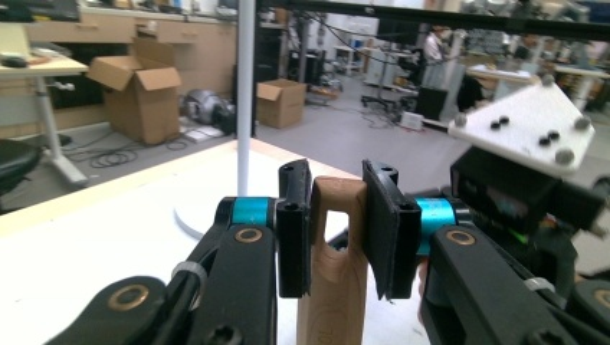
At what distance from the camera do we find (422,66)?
11.543 ft

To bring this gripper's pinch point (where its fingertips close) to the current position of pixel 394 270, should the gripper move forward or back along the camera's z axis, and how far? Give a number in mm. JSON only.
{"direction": "back", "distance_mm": 31}

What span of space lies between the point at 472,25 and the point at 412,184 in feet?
4.333

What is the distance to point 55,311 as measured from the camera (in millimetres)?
316

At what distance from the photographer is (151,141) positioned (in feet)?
7.199

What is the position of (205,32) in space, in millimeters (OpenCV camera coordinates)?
(-906, -1269, 2813)

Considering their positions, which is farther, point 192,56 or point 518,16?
point 192,56

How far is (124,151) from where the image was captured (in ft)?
6.888

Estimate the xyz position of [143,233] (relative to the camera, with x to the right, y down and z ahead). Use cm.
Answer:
(-22.7, 8.6, 43.5)

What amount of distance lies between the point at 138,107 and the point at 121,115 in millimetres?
281

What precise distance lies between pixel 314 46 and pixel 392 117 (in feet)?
4.325

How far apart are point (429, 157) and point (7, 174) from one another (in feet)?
8.316

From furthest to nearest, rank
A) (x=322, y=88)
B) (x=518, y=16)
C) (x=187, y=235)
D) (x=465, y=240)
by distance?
(x=322, y=88)
(x=518, y=16)
(x=187, y=235)
(x=465, y=240)

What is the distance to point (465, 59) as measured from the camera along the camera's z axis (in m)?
3.376

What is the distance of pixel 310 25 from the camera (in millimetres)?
3507

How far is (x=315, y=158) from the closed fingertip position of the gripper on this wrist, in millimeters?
2186

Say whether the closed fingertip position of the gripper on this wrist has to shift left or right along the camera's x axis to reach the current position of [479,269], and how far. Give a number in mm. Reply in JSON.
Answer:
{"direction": "right", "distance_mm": 25}

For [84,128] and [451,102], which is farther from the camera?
[451,102]

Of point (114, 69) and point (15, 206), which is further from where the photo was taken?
point (114, 69)

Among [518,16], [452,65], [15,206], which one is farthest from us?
[452,65]

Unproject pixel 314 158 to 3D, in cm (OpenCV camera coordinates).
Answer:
(6.7, -10.0, 229.3)

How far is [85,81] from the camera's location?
221.4 centimetres

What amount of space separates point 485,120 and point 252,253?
0.430 feet

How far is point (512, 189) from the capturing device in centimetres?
13.2

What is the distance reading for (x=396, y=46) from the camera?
3.638 metres

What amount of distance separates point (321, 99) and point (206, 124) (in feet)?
5.669

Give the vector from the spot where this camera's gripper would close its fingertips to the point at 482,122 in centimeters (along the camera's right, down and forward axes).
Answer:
(7.3, -3.0, 3.0)
